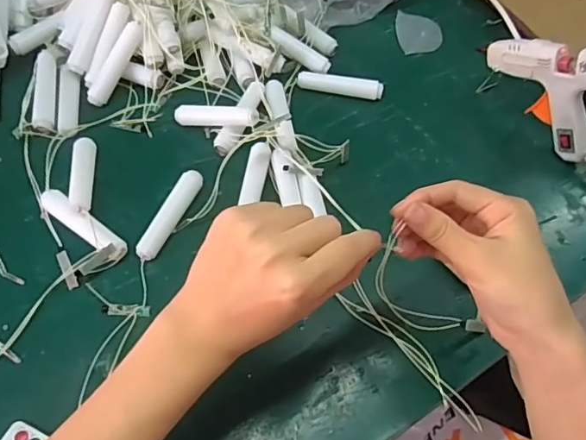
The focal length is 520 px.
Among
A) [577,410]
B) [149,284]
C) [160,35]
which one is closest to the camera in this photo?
[577,410]

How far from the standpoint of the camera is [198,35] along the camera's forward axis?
0.560m

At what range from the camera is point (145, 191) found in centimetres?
47.7

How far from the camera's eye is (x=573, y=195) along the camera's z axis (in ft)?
1.643

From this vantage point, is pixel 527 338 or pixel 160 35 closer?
pixel 527 338

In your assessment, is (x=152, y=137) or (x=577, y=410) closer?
(x=577, y=410)

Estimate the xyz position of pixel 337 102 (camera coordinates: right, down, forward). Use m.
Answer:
(0.049, -0.127, 0.551)

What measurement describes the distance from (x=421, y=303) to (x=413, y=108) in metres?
0.226

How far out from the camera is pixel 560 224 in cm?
48.2

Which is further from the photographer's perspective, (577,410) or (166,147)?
(166,147)

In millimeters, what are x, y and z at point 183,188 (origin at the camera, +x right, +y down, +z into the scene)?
(-96, -28, 456)

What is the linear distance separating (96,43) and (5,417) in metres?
0.353

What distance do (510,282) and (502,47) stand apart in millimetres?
330

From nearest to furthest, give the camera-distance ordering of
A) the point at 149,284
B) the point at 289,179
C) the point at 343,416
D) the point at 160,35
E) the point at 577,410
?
the point at 577,410 < the point at 343,416 < the point at 149,284 < the point at 289,179 < the point at 160,35

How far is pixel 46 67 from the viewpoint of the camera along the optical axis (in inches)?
20.61

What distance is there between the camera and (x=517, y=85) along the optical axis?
0.571 metres

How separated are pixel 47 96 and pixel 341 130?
0.968 feet

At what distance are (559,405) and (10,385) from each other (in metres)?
0.359

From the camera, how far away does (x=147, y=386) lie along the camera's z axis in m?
0.276

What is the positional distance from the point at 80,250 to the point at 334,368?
0.227 m

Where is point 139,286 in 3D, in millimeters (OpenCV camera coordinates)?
(-122, 52, 416)

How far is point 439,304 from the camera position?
0.427 meters

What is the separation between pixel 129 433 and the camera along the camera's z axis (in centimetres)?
26.7
